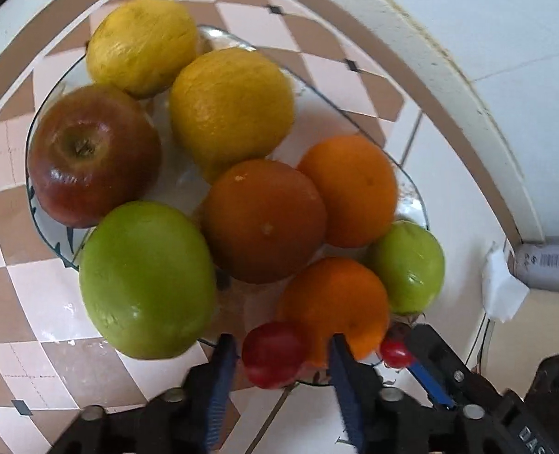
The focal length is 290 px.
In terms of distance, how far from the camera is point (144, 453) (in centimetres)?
4.4

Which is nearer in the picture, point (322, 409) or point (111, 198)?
point (111, 198)

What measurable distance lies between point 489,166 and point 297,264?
32.1 centimetres

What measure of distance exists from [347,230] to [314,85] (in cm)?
12.8

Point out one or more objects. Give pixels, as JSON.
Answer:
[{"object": "glass plate", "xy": [46, 225]}]

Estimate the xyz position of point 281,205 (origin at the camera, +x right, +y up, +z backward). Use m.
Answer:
(0.001, 0.009, -0.111)

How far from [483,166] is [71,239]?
0.414 meters

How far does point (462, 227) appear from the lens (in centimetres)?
27.4

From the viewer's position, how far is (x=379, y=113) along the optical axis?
22.9 cm

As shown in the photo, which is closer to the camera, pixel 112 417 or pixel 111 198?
pixel 112 417

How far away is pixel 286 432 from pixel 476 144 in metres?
0.365

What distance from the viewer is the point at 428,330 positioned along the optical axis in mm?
143

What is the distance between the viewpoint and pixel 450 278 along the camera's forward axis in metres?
0.261

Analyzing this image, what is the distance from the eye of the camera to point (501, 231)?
323 millimetres

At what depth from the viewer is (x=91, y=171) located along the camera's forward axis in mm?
88

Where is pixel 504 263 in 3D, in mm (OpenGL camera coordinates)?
(323, -39, -309)

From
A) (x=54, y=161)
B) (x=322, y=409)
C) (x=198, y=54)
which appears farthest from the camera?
(x=322, y=409)

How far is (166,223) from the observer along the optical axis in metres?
0.094
